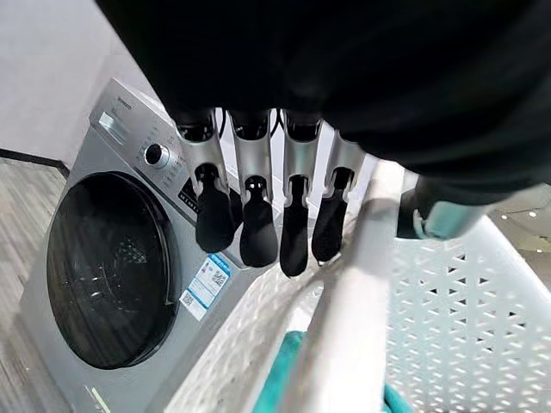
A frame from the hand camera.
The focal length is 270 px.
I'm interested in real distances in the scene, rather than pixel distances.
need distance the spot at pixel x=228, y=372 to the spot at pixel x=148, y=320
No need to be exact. The straight-line distance between the spot at pixel x=228, y=372 and the spot at pixel x=148, y=320 is 41 cm.
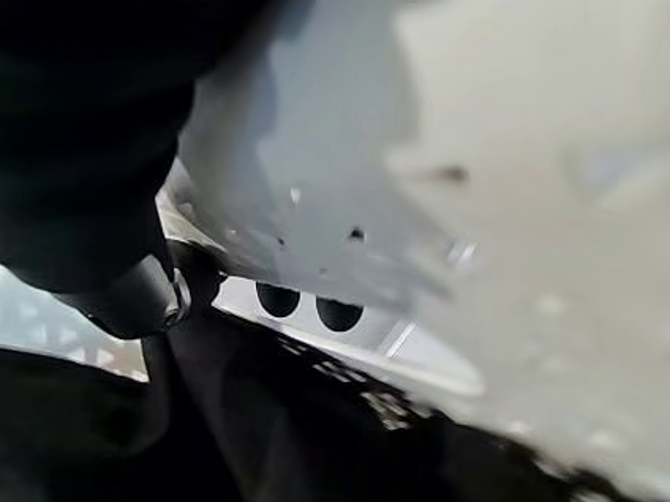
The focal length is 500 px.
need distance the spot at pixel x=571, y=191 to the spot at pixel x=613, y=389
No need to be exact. The straight-line distance between the spot at pixel x=571, y=191 and the spot at pixel x=613, y=389 is 3 cm.
